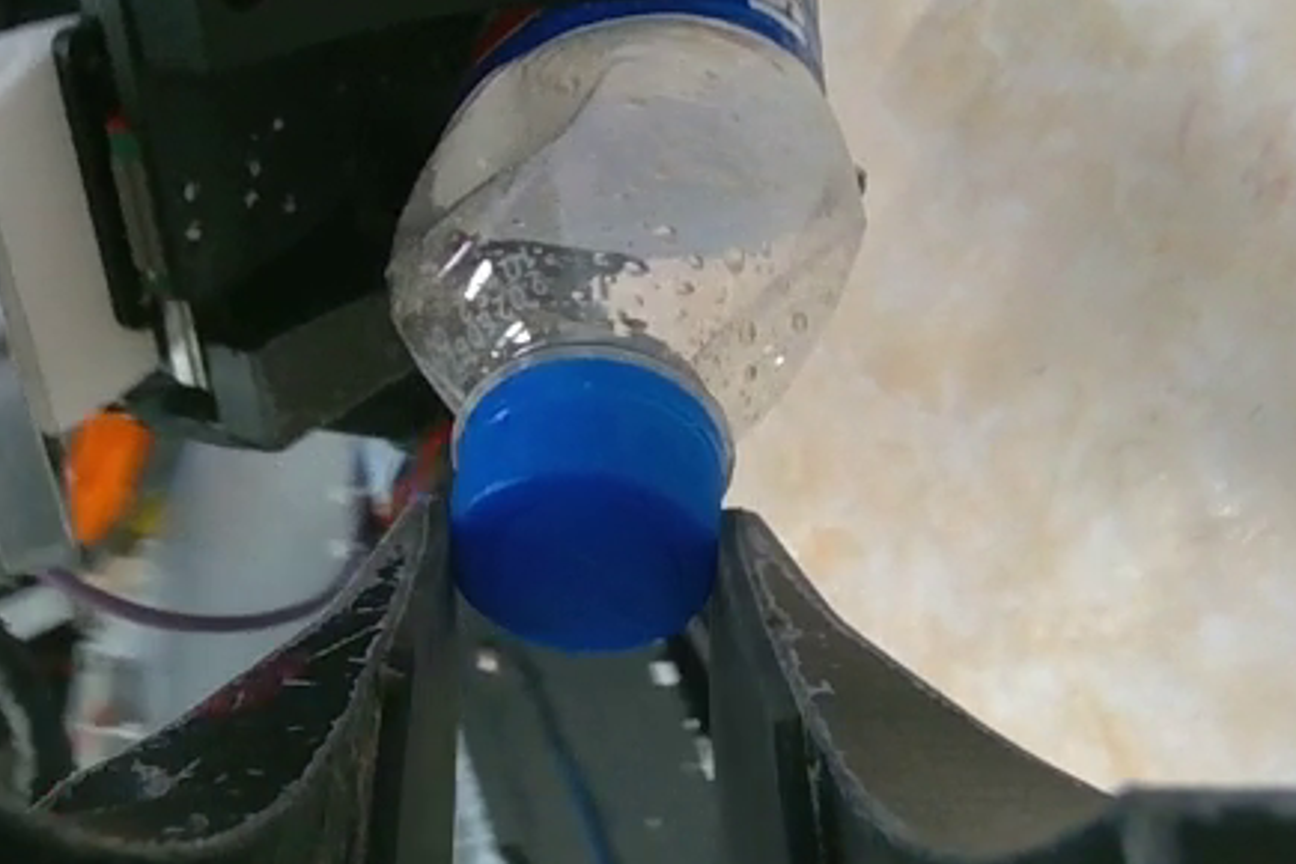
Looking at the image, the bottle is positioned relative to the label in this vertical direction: down.
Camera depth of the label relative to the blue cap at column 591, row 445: farther.
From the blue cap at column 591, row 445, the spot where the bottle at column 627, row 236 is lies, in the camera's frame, 0.3 centimeters to the right, 2.4 centimeters up and 3.3 centimeters forward.
